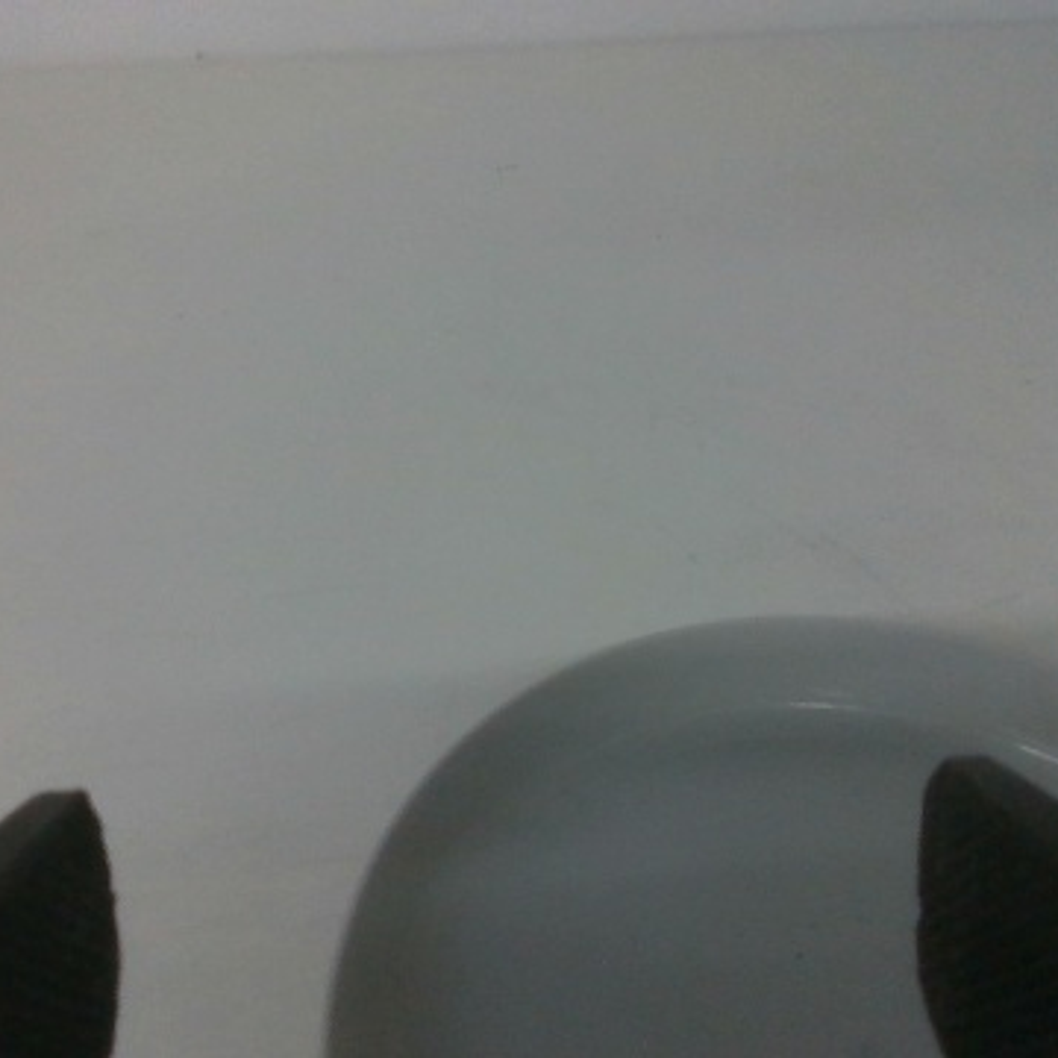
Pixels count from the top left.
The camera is 20.9 centimetres above the table.
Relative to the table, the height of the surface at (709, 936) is 0.0 centimetres.
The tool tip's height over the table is 11.2 centimetres.
